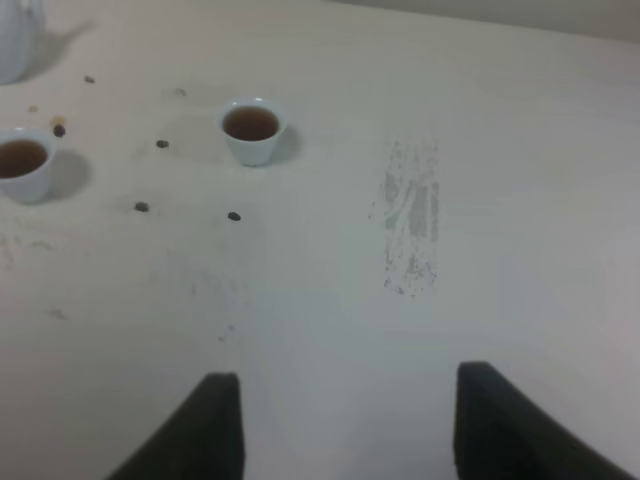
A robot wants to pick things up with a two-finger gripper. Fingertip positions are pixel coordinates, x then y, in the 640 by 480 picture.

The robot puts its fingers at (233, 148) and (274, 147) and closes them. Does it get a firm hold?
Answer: No

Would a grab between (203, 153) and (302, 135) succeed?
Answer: Yes

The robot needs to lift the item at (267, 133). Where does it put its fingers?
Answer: [[205, 150], [301, 145]]

